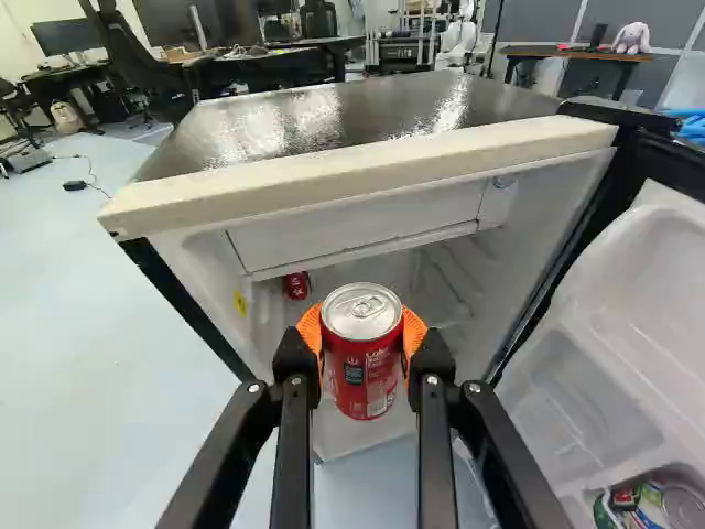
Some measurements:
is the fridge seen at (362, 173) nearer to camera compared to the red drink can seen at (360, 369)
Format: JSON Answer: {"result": false}
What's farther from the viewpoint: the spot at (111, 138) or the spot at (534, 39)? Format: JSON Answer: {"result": "spot at (111, 138)"}
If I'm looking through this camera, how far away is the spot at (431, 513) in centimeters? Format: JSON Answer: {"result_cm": 7.8}
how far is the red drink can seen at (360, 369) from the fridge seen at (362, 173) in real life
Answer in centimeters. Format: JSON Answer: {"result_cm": 14.3}
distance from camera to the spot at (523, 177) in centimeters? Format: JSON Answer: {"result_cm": 35.0}
